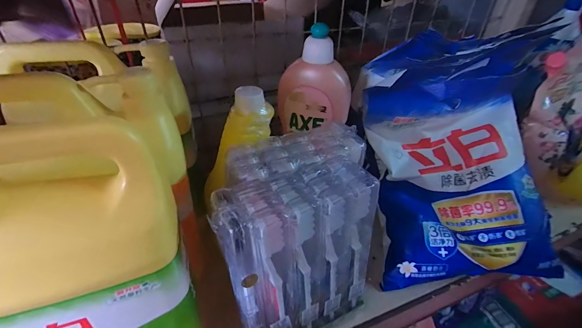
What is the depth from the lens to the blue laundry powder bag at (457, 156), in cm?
39.3
